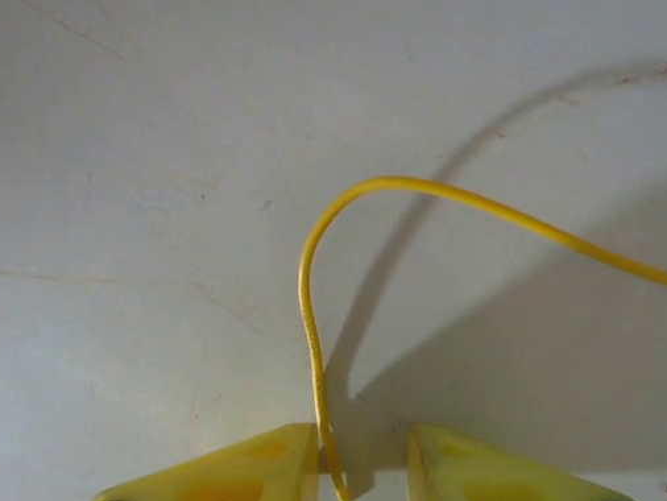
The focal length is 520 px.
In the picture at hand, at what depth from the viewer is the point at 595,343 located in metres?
0.088

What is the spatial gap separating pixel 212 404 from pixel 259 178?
0.042 metres

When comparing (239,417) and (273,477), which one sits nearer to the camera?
(273,477)

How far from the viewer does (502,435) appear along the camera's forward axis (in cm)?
9.1

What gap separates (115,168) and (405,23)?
5.6cm

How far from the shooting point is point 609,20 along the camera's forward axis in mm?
83

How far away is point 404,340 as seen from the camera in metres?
0.091

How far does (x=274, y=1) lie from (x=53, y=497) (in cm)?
10.0

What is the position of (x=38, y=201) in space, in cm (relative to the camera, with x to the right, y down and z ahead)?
(-5.2, -0.9, 9.4)

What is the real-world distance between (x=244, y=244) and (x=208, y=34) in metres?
0.036

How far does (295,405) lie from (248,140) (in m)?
0.048

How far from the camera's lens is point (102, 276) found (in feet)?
0.310

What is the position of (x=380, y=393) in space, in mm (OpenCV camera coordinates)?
(8, 26, 92)

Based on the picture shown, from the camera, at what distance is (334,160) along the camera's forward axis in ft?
0.292

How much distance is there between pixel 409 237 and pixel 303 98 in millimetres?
30

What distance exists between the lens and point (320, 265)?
91mm

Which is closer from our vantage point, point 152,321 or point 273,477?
point 273,477

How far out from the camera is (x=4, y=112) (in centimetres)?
9.3

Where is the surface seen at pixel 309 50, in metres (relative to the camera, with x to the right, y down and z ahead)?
(-0.004, -0.034, 0.088)

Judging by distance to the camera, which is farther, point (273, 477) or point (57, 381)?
point (57, 381)

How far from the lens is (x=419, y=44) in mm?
86
